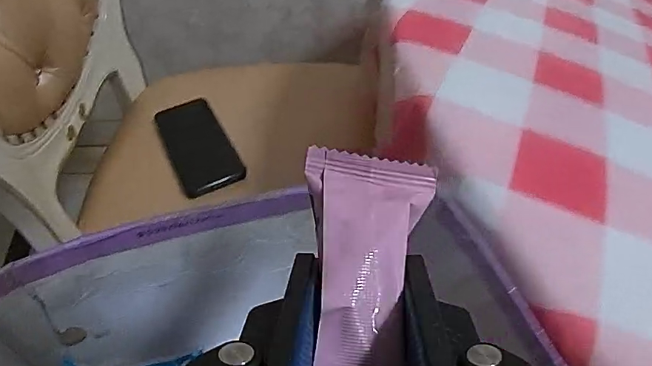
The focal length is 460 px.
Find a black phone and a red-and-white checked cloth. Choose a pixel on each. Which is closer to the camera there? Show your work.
Black phone: pixel (205, 161), depth ≈ 51.8 cm
Red-and-white checked cloth: pixel (595, 108), depth ≈ 27.3 cm
Depths: 27.3 < 51.8
Answer: red-and-white checked cloth
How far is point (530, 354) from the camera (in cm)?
16.3
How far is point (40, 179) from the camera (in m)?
0.42
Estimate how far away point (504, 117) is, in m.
0.25
